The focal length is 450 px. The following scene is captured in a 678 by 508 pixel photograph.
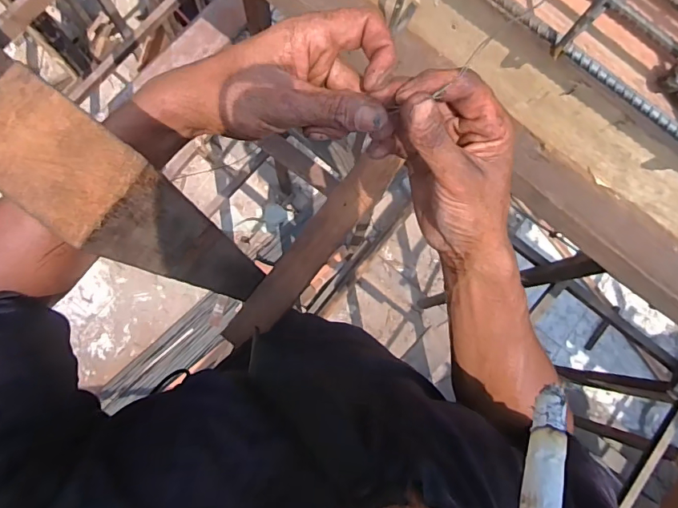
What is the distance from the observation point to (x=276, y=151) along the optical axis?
151.5 cm

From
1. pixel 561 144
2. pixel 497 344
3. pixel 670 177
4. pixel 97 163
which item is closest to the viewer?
pixel 97 163

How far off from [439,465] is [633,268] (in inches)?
17.59

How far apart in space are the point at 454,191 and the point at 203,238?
16.5 centimetres

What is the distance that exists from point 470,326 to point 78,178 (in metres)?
0.298

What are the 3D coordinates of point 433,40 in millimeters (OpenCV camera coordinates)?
(115, -261, 555)

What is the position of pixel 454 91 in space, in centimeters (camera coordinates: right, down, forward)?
(6.9, -9.7, 27.2)

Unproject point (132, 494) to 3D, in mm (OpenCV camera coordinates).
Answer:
(-98, 115, 216)

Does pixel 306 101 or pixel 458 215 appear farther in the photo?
pixel 458 215

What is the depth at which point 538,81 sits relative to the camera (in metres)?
0.504

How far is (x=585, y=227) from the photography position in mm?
554

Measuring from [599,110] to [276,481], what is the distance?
479 millimetres

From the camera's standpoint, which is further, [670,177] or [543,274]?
[543,274]

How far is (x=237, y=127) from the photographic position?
27.9 centimetres

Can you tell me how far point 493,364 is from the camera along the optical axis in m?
0.386

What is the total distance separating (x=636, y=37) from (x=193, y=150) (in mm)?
1307

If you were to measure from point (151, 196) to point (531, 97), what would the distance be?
47.3 centimetres

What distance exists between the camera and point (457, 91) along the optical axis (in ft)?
0.893

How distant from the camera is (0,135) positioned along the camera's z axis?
184mm

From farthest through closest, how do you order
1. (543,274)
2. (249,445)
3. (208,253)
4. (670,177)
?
(543,274) → (670,177) → (208,253) → (249,445)

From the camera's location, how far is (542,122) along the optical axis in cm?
55.5

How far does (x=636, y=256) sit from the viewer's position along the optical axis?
21.86 inches

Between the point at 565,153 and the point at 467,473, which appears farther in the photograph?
the point at 565,153
